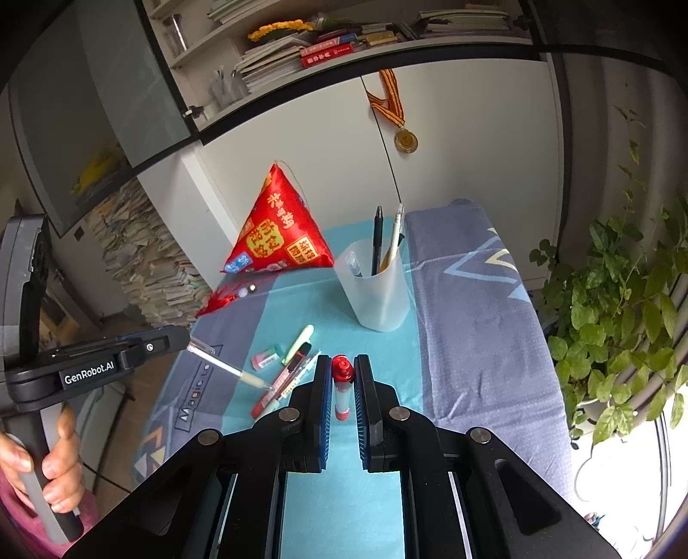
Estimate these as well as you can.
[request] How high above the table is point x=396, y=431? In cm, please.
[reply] 17.8 cm
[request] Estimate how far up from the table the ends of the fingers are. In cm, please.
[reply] 15.2 cm
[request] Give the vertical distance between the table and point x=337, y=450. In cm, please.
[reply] 0.0 cm
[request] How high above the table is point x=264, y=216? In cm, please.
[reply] 12.2 cm
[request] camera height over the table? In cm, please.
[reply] 26.0 cm
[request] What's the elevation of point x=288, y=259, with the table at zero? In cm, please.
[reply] 4.0 cm
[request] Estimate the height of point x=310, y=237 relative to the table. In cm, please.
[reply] 5.8 cm
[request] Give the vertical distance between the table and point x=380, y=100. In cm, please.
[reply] 23.0 cm
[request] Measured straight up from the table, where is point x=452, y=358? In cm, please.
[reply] 0.0 cm
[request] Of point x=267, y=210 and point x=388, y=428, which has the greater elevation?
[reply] point x=388, y=428
